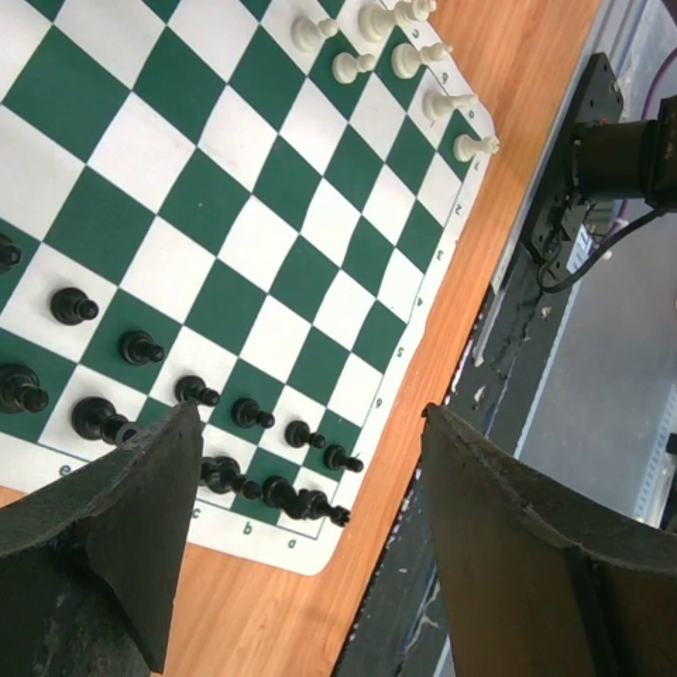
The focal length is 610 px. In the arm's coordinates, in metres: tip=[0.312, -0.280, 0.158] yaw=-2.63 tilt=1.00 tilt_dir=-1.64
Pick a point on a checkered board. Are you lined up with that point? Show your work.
Checkered board: at (212, 186)
Going straight down, the gripper lands at: (87, 353)
Gap right in the image: about 0.061 m
Gap up in the image: about 0.076 m
Image right, in the arm's axes = (cos(yaw), sin(yaw)) = (cos(-2.63), sin(-2.63)) = (-0.872, -0.490)
Image up, in the arm's axes = (-sin(yaw), cos(yaw)) = (0.490, -0.872)
Move = gap right * image right + gap up * image up = 0.061 * (-0.872, -0.490) + 0.076 * (0.490, -0.872) = (-0.016, -0.096) m
New position = tip + move = (0.312, -0.280) + (-0.016, -0.096) = (0.296, -0.376) m
Length of the move = sqrt((-0.016)^2 + (-0.096)^2) = 0.097 m
Lined up (within 0.02 m)? 0.097 >= 0.02, so no
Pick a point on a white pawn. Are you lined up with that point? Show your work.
White pawn: at (412, 57)
Going straight down, the gripper lands at: (87, 353)
Gap right in the image: about 0.194 m
Gap up in the image: about 0.166 m
Image right, in the arm's axes = (cos(yaw), sin(yaw)) = (cos(-2.63), sin(-2.63)) = (-0.872, -0.490)
Image up, in the arm's axes = (-sin(yaw), cos(yaw)) = (0.490, -0.872)
Move = gap right * image right + gap up * image up = 0.194 * (-0.872, -0.490) + 0.166 * (0.490, -0.872) = (-0.088, -0.240) m
New position = tip + move = (0.312, -0.280) + (-0.088, -0.240) = (0.224, -0.520) m
Length of the move = sqrt((-0.088)^2 + (-0.240)^2) = 0.256 m
Lined up (within 0.02 m)? 0.256 >= 0.02, so no
